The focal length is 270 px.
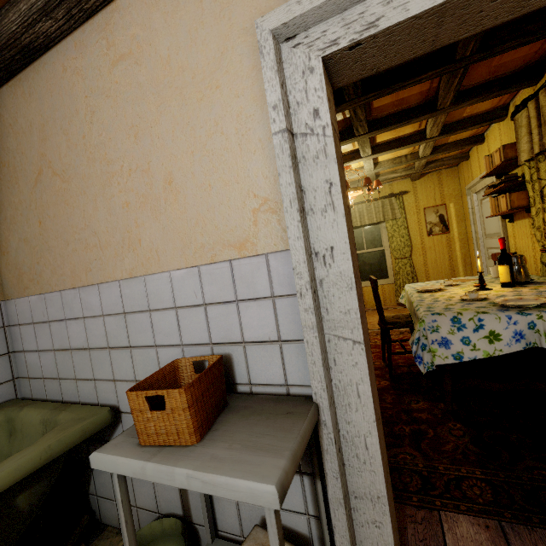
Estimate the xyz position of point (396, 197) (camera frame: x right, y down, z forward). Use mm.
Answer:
(2750, -1684, 6090)

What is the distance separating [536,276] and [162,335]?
12.0ft

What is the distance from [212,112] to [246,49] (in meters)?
0.27

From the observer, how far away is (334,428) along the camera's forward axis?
3.38 ft

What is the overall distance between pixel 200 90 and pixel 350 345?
48.5 inches

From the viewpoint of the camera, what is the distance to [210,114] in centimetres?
117

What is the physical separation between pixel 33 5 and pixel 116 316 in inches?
61.2

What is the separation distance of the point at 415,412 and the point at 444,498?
2.79 ft

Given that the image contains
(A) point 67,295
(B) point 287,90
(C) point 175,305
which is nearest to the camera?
(B) point 287,90

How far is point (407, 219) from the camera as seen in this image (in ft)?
20.3

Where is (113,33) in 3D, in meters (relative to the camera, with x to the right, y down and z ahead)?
(-0.78, -1.18, 1.34)

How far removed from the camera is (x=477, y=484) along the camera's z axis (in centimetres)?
155

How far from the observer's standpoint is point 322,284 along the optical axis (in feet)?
3.41

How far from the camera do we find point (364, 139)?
344 cm

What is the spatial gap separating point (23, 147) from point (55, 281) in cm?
86

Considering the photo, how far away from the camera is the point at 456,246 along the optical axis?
5.87 meters

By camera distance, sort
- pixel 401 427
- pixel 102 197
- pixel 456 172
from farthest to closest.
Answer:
pixel 456 172, pixel 401 427, pixel 102 197

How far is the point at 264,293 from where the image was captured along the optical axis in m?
1.14

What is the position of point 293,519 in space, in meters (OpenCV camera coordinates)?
(0.09, 1.06, 1.17)

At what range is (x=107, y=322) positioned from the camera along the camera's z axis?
5.01 ft

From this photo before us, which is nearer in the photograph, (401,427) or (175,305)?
(175,305)

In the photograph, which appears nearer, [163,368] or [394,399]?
[163,368]

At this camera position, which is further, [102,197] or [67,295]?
[67,295]
